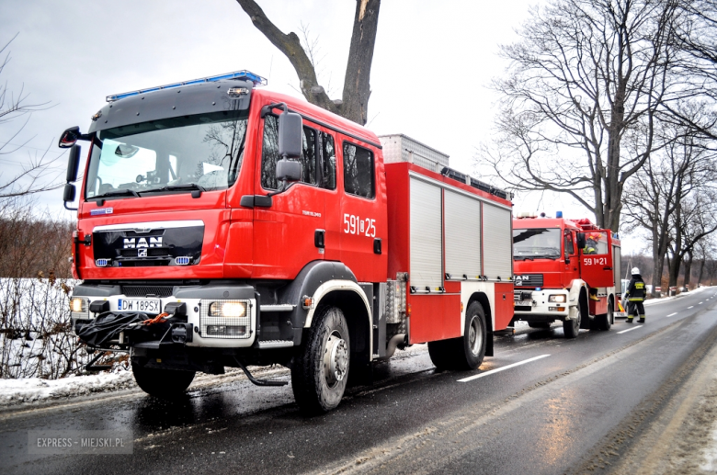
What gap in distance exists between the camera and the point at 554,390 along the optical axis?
708 cm

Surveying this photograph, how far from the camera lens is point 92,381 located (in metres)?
6.78

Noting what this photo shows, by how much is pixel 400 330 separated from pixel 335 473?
3.12 meters

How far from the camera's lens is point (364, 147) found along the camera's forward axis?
6.60m

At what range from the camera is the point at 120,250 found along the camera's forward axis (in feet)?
17.1

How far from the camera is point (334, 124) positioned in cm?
608

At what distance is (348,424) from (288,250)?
5.48 ft

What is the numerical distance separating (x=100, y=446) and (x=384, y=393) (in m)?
3.33

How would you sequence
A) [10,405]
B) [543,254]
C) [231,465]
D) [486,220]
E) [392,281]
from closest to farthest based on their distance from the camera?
[231,465] → [10,405] → [392,281] → [486,220] → [543,254]

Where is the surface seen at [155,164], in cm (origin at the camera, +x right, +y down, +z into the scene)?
(-184, -66, 529)

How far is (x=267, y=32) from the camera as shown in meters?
12.1

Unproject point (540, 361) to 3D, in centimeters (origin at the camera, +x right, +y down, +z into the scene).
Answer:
(302, 207, 970)

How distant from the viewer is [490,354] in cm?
927

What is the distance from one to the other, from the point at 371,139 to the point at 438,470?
3938mm

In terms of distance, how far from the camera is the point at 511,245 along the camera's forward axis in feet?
34.6

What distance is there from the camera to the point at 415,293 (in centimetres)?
721

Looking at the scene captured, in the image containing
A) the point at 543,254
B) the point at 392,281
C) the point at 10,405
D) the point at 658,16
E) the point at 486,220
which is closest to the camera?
the point at 10,405

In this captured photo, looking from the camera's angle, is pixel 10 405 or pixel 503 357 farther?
pixel 503 357

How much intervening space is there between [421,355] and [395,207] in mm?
4524

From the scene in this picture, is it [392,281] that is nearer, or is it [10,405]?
[10,405]

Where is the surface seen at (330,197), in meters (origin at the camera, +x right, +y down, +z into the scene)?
(-0.28, -0.40, 5.83)

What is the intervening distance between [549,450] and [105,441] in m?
3.47

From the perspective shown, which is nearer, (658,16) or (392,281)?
(392,281)
